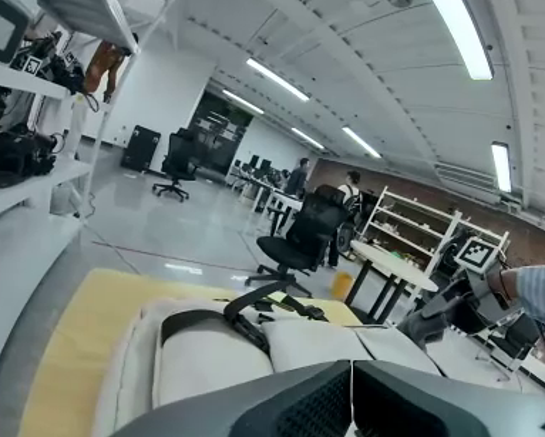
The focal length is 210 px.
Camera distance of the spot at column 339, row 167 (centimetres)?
The spot at column 339, row 167 sits about 507.3 centimetres away.

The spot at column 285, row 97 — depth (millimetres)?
About 5068 millimetres.

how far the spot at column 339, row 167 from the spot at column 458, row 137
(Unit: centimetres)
~284.0 centimetres

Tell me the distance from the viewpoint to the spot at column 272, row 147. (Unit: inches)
Approximately 216.8 inches.

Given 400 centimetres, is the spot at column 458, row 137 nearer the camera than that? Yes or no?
yes

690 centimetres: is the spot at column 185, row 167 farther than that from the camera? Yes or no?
no

